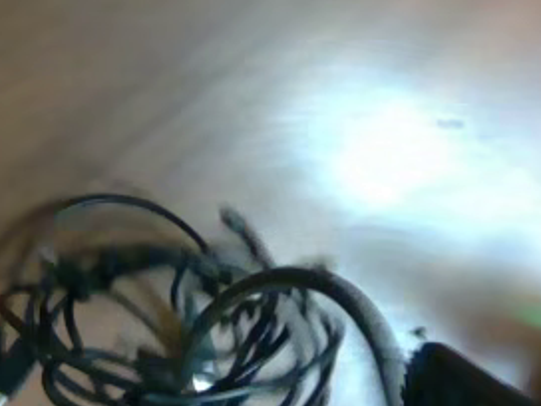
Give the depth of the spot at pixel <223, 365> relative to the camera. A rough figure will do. 33 centimetres.
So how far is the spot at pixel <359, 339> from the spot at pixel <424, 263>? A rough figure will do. 6 centimetres.
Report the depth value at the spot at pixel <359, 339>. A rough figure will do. 38 centimetres.
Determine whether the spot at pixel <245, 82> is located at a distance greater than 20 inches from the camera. No.
